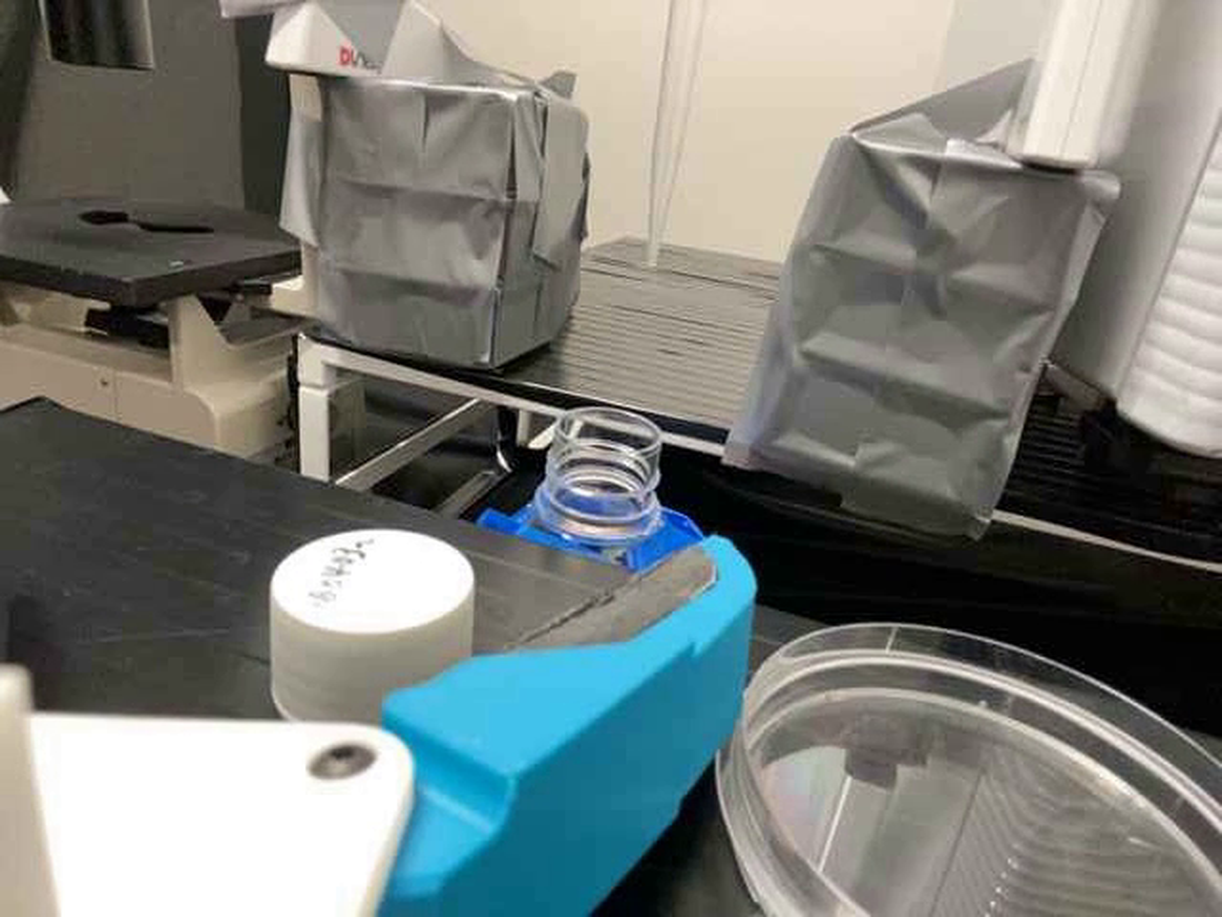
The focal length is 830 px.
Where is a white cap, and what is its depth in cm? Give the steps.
Position in the image: (375, 602)
Endpoints: (272, 625), (472, 625)
Span in the image = 472 - 272 = 200 px
Real span ~ 3.7 cm
Depth = focal length * real span / span in the image = 830 * 3.7 / 200 = 15.4 cm
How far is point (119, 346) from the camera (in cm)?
44.3
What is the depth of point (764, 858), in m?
0.129
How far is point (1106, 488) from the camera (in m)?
0.332
